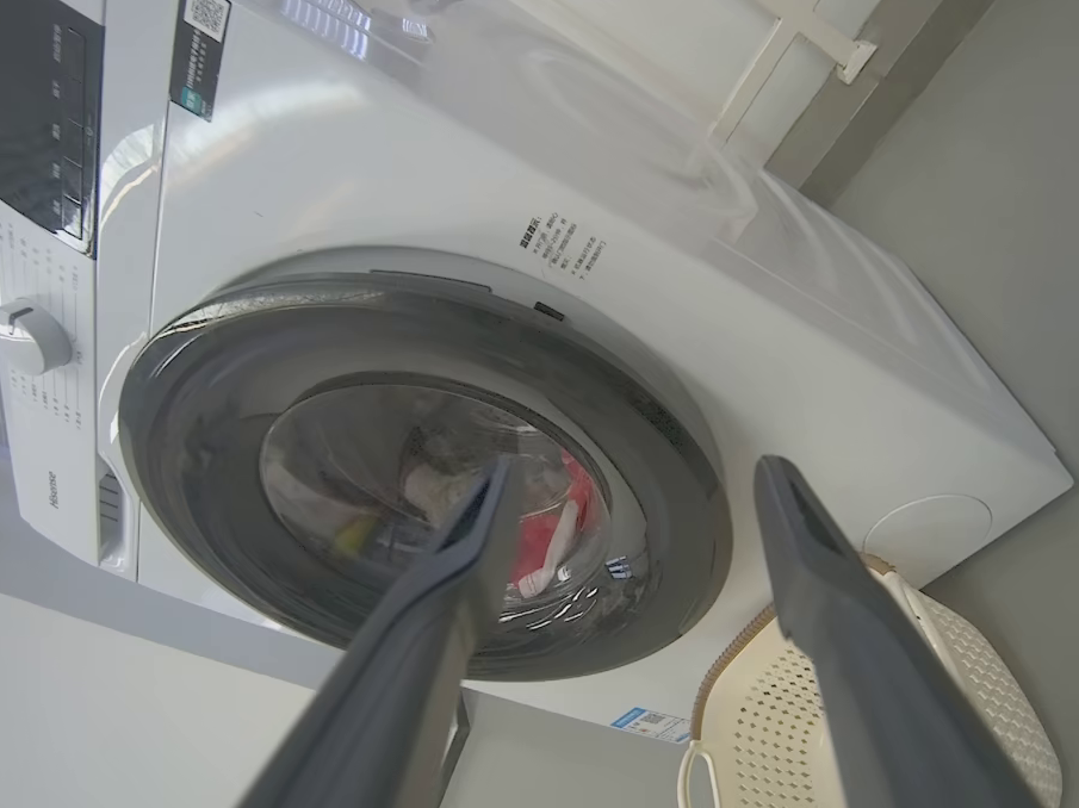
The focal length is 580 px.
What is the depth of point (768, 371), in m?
0.382
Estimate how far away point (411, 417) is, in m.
0.500
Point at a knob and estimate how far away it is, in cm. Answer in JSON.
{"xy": [28, 336], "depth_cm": 38.0}
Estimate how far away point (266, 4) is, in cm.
27.8
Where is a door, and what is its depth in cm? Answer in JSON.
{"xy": [204, 426], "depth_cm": 38.9}
